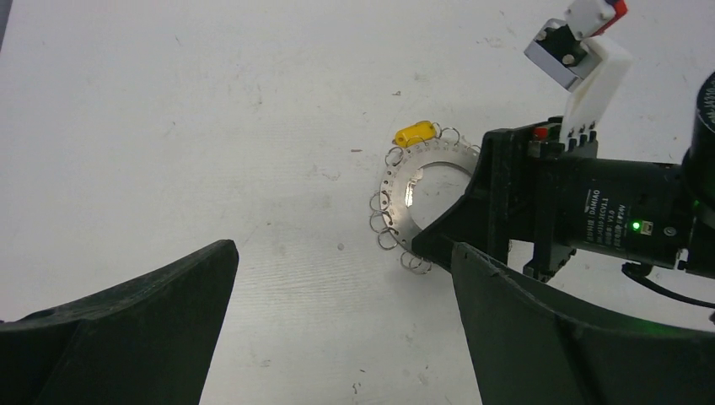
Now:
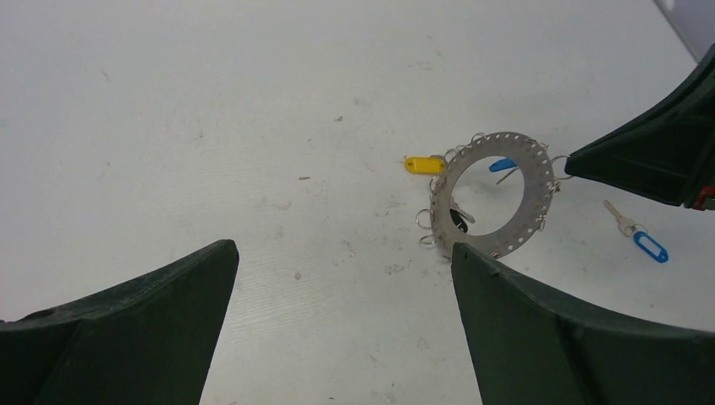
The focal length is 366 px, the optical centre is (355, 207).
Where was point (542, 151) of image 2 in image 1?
moved
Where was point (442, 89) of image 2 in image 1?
[510, 68]
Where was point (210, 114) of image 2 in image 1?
[270, 81]
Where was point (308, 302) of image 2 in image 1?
[348, 273]
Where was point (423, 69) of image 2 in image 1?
[491, 46]
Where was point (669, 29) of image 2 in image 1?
out of view
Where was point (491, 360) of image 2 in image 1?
on the gripper
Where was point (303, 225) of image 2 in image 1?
[351, 197]
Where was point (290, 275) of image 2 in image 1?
[333, 245]
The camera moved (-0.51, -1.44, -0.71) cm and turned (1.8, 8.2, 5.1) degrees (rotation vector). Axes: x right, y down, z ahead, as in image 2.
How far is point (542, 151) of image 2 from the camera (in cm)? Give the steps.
In image 1: it moved, so can't triangulate
Depth by eye ≈ 34.1 cm
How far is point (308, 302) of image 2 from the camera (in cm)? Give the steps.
In image 1: (348, 273)
Lens distortion: small
Without the rotation = (348, 273) rotated by (-1.8, -8.2, -5.1) degrees = (302, 289)
Disparity in y = 289 - 302 = -13 px
Pixels from centre = 289 - 207 = 82 px
Depth = (focal length * move down - pixels from centre * move ahead) / disparity = (366 * (-1.44) - 82 * (-0.71)) / (-13) = (-527.04 - (-58.22)) / (-13) = -468.82 / (-13) = 36.1 cm
